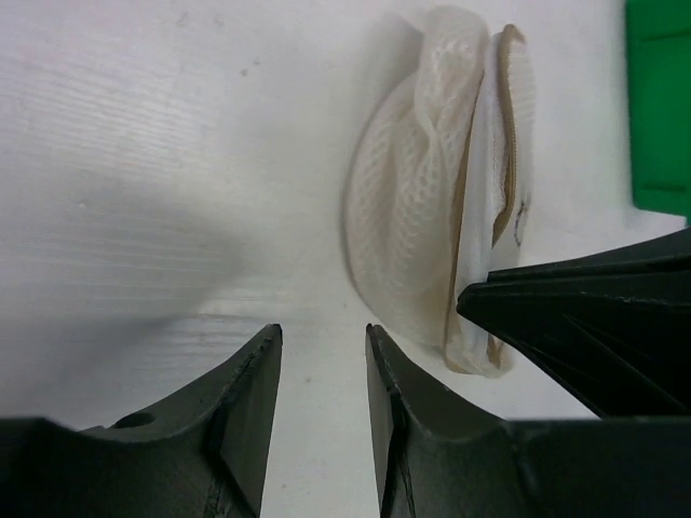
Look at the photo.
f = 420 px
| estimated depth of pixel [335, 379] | 21.6 cm. |
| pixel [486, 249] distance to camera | 16.3 cm. |
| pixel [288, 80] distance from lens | 16.8 cm. |
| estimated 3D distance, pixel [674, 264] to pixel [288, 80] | 15.4 cm. |
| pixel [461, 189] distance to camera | 17.2 cm. |
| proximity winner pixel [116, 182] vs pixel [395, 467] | Pixel [395, 467]. |
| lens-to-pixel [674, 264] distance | 13.7 cm. |
